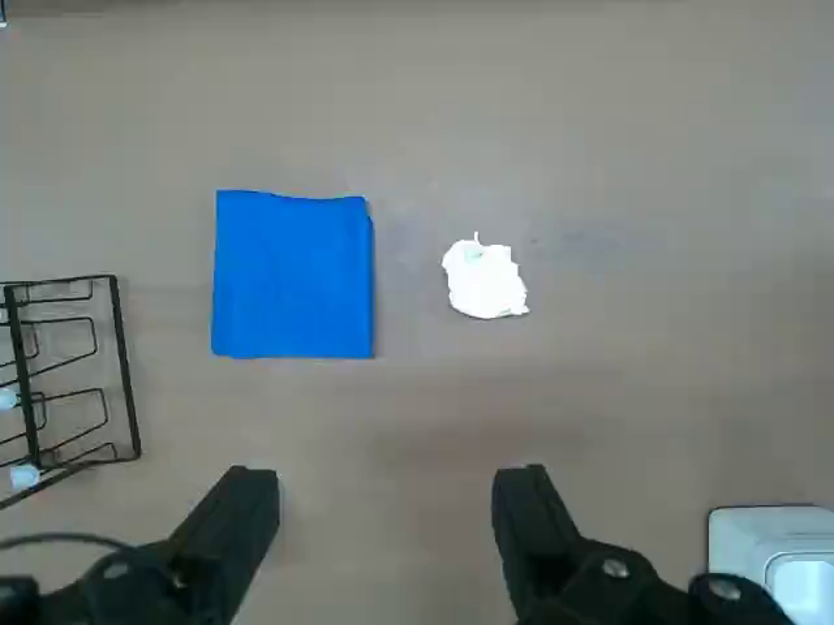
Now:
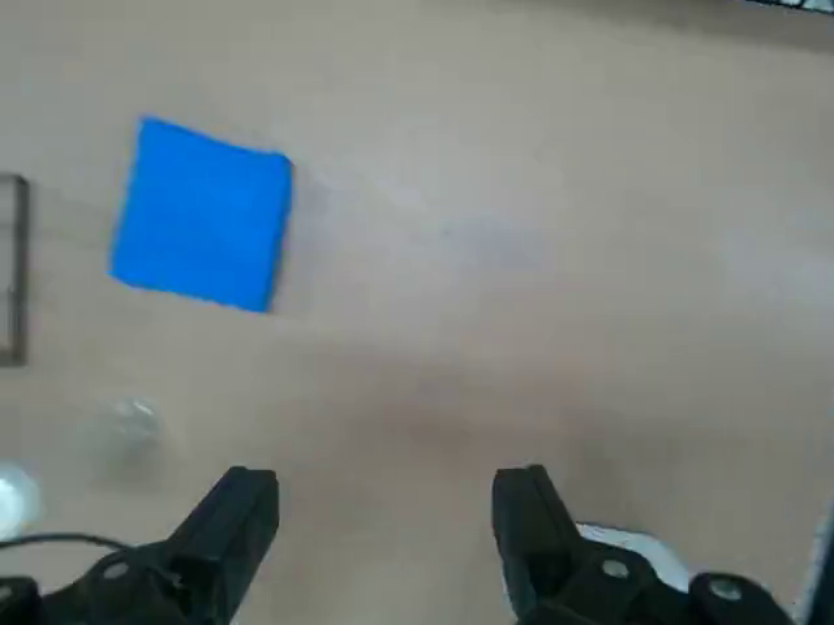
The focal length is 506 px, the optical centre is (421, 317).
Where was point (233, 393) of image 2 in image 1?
[353, 447]
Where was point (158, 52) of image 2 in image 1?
[219, 126]
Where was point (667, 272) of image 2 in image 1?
[774, 231]
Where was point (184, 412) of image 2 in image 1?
[307, 475]
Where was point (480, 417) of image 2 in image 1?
[609, 420]
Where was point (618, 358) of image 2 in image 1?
[741, 330]
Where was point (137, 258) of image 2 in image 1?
[237, 330]
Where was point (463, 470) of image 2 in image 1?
[603, 479]
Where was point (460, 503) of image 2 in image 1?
[607, 514]
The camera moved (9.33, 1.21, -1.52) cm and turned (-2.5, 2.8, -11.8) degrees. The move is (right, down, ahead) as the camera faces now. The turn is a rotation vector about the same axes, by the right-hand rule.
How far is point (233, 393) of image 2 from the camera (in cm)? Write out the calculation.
Same point in image 1: (353, 447)
Lens distortion: small
Without the rotation = (353, 447) rotated by (2.5, -2.8, 11.8) degrees = (306, 406)
Parallax in x = 306 - 233 = 73 px
Pixels from centre = 306 - 421 = -115 px
Depth = (focal length * move right - pixels from centre * move ahead) / parallax = (506 * 9.33 - (-115) * (-1.52)) / 73 = (4720.98 - 174.8) / 73 = 4546.18 / 73 = 62.3 cm
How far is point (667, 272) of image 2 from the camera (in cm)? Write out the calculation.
Same point in image 1: (774, 231)
Lens distortion: small
Without the rotation = (774, 231) rotated by (2.5, -2.8, 11.8) degrees = (752, 281)
Parallax in x = 752 - 667 = 85 px
Pixels from centre = 752 - 421 = 331 px
Depth = (focal length * move right - pixels from centre * move ahead) / parallax = (506 * 9.33 - 331 * (-1.52)) / 85 = (4720.98 - (-503.12)) / 85 = 5224.1 / 85 = 61.5 cm
